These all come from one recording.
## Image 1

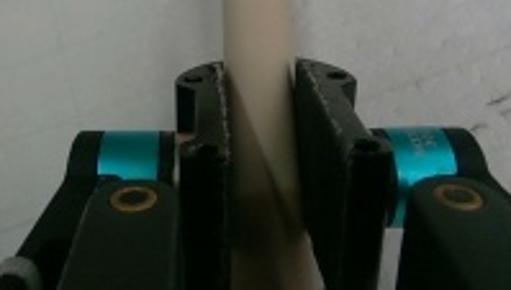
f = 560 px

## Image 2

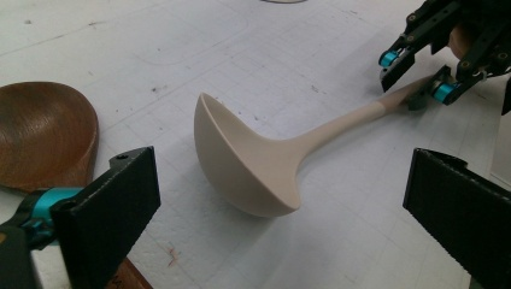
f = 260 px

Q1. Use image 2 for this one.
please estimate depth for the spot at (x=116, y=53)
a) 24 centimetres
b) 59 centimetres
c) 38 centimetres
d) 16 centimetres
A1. a) 24 centimetres

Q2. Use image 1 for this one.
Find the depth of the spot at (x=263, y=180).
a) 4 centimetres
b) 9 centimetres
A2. b) 9 centimetres

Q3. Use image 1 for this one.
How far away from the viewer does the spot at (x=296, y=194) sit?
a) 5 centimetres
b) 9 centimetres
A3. b) 9 centimetres

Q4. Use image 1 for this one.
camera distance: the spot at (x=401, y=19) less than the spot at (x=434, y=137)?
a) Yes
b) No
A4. b) No

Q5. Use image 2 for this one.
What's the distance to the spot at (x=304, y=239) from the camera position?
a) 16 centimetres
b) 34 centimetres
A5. a) 16 centimetres

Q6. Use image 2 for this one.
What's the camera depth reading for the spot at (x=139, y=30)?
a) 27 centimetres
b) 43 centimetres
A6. a) 27 centimetres

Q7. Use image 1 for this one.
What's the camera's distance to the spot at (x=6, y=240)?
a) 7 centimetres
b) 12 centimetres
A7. b) 12 centimetres

